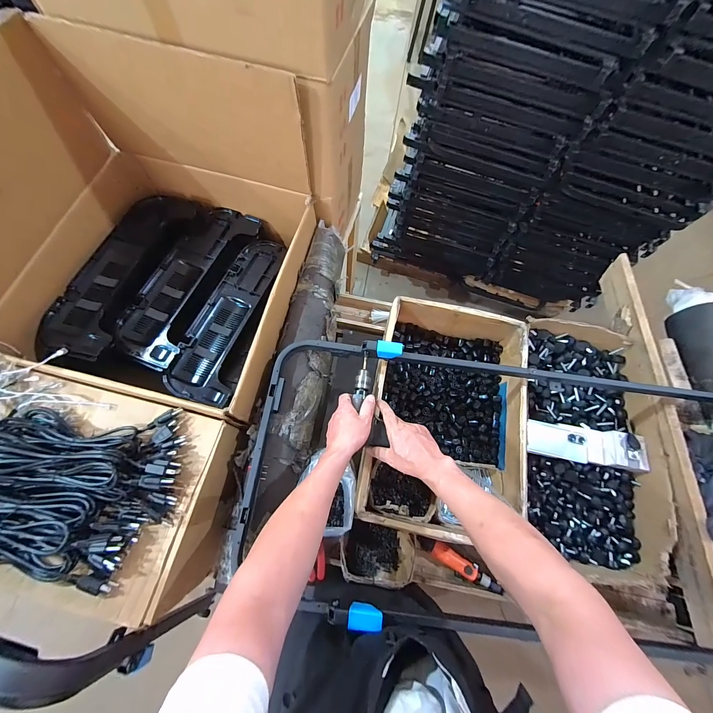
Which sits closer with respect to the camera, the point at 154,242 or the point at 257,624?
the point at 257,624

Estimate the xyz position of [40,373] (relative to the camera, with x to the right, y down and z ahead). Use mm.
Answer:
(-627, 35, 609)

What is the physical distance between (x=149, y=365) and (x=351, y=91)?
2.518 feet

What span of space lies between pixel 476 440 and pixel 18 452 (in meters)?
0.934

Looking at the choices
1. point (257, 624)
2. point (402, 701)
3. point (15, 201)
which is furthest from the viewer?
point (15, 201)

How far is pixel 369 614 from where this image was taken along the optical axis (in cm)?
48.8

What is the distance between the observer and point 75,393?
0.605 m

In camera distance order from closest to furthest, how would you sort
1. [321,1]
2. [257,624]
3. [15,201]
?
1. [257,624]
2. [321,1]
3. [15,201]

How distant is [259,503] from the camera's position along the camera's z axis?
1.979 ft

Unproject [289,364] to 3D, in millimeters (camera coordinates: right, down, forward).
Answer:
(-150, 18, 684)

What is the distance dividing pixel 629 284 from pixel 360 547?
101.4 cm

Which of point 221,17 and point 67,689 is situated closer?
point 67,689

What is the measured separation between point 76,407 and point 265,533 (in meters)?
0.470

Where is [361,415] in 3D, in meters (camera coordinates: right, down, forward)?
(0.010, 0.116, 0.609)

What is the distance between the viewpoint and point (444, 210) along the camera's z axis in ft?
6.088

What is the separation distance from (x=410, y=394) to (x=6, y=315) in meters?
0.943

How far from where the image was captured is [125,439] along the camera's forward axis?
1.859 feet

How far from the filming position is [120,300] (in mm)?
744

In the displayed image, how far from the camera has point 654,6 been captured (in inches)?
28.04

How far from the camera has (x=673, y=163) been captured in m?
1.221

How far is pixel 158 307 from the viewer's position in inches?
30.60

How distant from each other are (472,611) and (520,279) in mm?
1649
